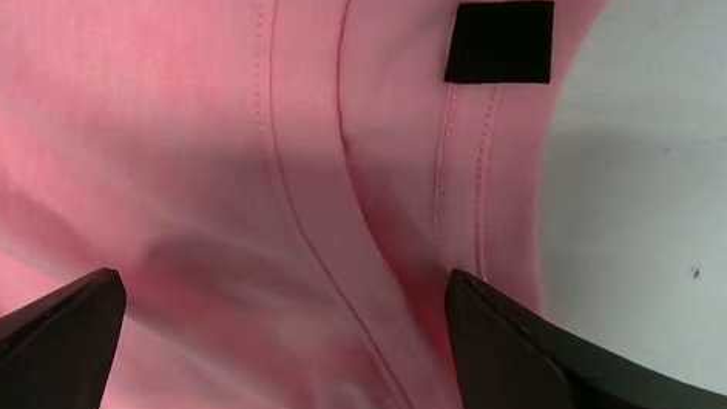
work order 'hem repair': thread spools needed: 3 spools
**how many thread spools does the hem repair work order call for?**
3 spools

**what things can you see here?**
there's pink stitched fabric, a small black patch, a pale surface and two dark gripper fingers.

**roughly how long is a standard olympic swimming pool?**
an olympic swimming pool is 50 metres long.

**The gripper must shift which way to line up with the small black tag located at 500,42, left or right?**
Confirmed: right.

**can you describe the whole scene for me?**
it's a close-up view of some soft, stitched material lying in loose folds on a light surface. the gripper's fingers reach in from the bottom, and the lighting leaves soft shadows across the folds.

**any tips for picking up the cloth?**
pinch a raised fold gently and lift slowly so the fabric doesn't snag or slip.

